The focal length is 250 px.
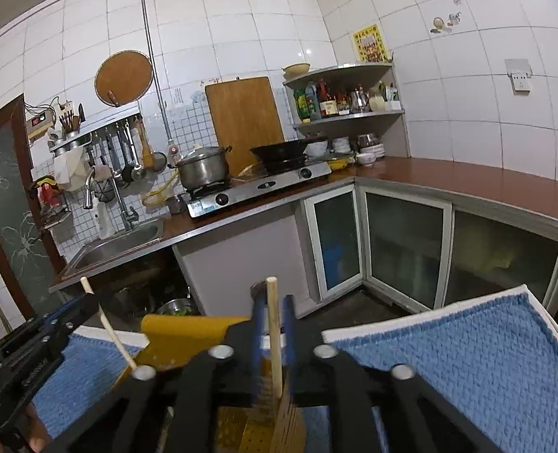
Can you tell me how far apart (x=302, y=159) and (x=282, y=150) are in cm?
12.7

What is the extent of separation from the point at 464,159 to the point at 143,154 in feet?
5.913

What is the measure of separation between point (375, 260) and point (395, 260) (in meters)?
0.142

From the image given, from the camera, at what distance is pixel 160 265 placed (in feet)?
3.346

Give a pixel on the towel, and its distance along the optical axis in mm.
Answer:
(456, 356), 234 mm

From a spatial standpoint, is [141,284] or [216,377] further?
[141,284]

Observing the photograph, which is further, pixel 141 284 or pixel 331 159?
pixel 331 159

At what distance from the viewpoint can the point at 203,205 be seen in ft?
3.321

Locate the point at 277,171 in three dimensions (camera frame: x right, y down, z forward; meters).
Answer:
(-0.008, -0.268, 1.222)

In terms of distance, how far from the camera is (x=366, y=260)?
1.362 metres

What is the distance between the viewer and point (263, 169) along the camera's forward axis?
1.430 metres

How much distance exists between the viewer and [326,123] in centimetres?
164.3

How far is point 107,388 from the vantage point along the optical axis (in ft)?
0.905

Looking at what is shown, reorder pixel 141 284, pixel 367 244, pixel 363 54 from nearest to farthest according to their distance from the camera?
1. pixel 141 284
2. pixel 367 244
3. pixel 363 54

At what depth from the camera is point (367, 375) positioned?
6.5 centimetres

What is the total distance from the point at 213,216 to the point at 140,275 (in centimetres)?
41.5

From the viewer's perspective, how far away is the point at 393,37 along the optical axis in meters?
1.148

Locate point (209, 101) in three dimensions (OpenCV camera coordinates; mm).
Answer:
(-415, -765, 1363)
